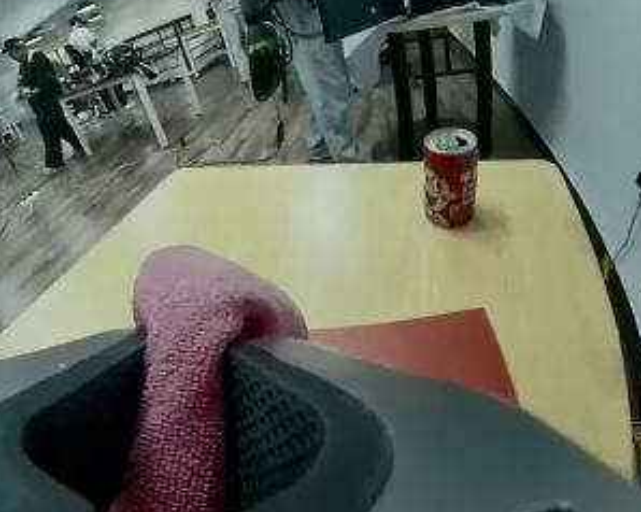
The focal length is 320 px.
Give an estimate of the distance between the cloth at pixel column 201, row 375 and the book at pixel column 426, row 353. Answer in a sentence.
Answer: From the cloth at pixel column 201, row 375 to the book at pixel column 426, row 353 it is 17.4 centimetres.
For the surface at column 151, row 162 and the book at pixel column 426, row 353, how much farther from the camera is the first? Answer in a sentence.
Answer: Depth-wise, the surface at column 151, row 162 exceeds the book at pixel column 426, row 353 by 208.8 centimetres.
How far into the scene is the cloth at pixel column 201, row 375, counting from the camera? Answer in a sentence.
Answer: From where the picture was taken, the cloth at pixel column 201, row 375 is about 9.4 centimetres away.
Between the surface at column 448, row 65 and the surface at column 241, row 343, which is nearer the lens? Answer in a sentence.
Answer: For the surface at column 241, row 343 versus the surface at column 448, row 65, closer to the camera is the surface at column 241, row 343.
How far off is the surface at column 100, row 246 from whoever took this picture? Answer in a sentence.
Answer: The scene depth at the surface at column 100, row 246 is 42.0 centimetres.
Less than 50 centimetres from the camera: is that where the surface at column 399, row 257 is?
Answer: yes
